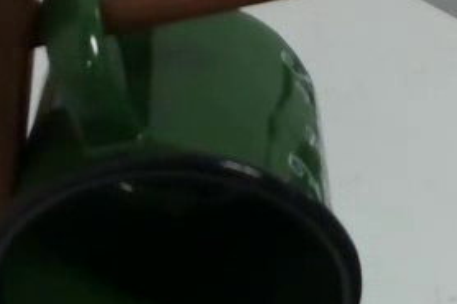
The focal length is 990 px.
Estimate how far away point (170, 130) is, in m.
0.219
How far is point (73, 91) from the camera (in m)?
0.211
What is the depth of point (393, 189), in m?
0.568
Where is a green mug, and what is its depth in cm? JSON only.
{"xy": [170, 224], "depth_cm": 28.0}
